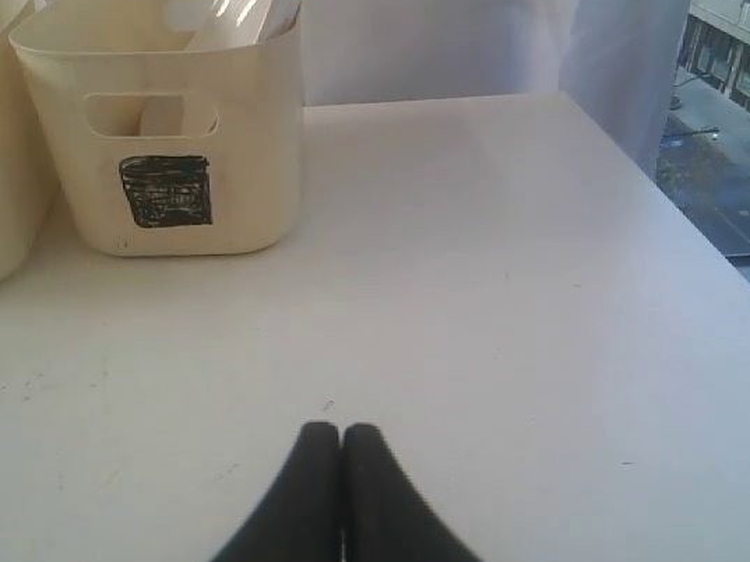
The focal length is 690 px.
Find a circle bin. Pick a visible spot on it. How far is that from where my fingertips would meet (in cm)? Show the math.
Where the fingertips would meet: pixel (330, 468), depth ≈ 12.0 cm
Circle bin: pixel (212, 188), depth ≈ 44.6 cm
Ahead = object depth - fingertip depth = 44.6 - 12.0 = 32.6 cm
Right of the fingertips ≈ -7.8 cm
Down from the fingertips ≈ -9.5 cm
Distance = √(ahead² + right² + down²) = √(32.6² + (-7.8)² + (-9.5)²) = 34.8 cm
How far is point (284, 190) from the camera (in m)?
0.48
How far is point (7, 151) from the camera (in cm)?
45.3
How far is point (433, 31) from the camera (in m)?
0.72
